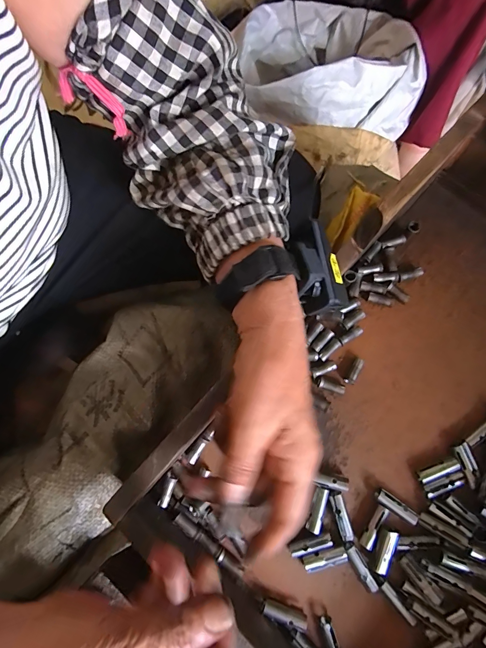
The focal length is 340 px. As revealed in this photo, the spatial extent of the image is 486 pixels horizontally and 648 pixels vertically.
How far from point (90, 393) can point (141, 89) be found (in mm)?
260

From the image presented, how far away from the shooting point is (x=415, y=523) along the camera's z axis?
0.294m

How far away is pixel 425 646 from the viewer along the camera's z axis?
0.274m

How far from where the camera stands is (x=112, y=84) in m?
0.230

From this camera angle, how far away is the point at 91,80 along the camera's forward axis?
22.5cm

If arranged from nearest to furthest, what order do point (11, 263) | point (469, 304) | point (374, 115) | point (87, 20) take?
point (87, 20) → point (11, 263) → point (469, 304) → point (374, 115)

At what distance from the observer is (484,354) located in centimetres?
33.3

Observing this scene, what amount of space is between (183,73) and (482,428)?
37.4 cm

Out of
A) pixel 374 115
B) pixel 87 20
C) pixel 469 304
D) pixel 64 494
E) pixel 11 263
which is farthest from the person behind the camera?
pixel 374 115

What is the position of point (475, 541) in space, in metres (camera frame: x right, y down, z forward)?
(0.190, 0.177, 0.280)

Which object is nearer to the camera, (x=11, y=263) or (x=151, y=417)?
(x=11, y=263)

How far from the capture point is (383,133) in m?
0.596

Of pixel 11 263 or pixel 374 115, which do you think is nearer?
pixel 11 263

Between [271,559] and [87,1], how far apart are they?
41.7 cm

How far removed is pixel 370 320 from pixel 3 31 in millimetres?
337

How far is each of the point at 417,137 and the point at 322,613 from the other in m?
0.793

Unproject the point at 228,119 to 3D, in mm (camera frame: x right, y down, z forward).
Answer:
(-10, -145, 244)

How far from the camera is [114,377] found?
0.340m

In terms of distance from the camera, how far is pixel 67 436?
31.4 cm

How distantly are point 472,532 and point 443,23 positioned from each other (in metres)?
0.794

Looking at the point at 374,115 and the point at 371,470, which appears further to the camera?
the point at 374,115

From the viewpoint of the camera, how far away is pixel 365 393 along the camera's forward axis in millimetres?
326

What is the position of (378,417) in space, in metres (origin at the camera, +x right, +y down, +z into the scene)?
(0.127, 0.087, 0.322)
